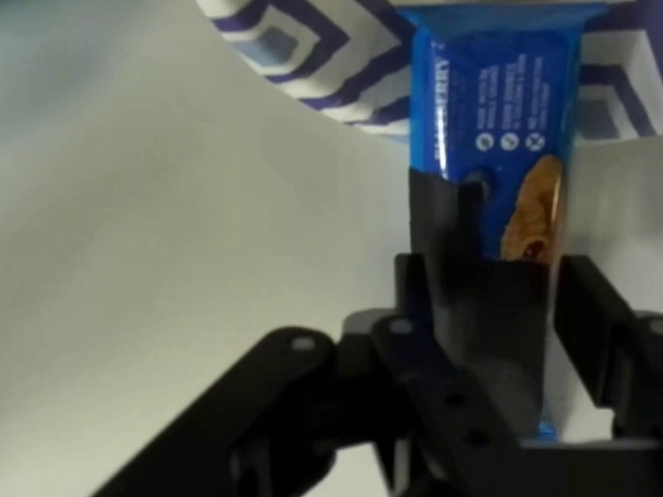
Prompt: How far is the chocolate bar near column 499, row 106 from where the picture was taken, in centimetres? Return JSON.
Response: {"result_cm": 14.2}

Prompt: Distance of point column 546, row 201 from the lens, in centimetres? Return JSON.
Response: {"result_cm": 14.8}

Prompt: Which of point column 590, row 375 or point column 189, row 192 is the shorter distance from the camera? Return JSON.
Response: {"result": "point column 590, row 375"}

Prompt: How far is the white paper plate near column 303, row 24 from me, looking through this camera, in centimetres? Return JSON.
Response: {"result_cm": 14.7}

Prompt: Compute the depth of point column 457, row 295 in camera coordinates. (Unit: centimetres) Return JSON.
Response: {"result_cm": 15.5}

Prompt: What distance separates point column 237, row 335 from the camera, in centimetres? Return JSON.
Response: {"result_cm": 20.0}

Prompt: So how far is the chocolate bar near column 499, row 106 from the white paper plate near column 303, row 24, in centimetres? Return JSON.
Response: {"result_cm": 4.8}

